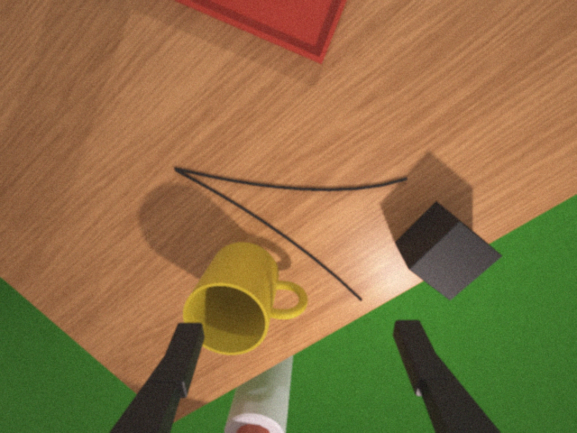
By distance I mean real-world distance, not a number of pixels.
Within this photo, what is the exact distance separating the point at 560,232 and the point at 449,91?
1158mm

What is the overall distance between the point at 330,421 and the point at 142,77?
1.69 metres

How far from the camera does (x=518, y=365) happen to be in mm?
1332

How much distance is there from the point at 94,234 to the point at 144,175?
0.11 m

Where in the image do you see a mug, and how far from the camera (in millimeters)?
[233, 307], 392 millimeters

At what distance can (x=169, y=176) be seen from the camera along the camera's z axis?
36.0 cm

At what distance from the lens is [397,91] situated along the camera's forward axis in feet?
1.01

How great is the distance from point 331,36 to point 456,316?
4.266ft

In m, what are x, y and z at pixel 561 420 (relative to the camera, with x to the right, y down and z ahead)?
(1.206, 0.903, 1.413)

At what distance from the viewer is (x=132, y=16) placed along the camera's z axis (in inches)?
12.09

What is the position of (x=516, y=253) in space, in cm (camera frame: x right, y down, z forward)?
(82.9, 13.3, 116.3)

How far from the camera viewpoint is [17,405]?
1.70m

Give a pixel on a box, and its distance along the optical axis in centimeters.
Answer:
(444, 251), 29.6 centimeters

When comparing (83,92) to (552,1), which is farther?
(83,92)

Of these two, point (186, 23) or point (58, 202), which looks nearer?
point (186, 23)

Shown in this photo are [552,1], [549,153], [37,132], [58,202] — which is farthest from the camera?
[58,202]

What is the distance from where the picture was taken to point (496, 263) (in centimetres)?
118.4

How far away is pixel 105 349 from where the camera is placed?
459 mm

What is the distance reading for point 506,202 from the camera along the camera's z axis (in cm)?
33.7
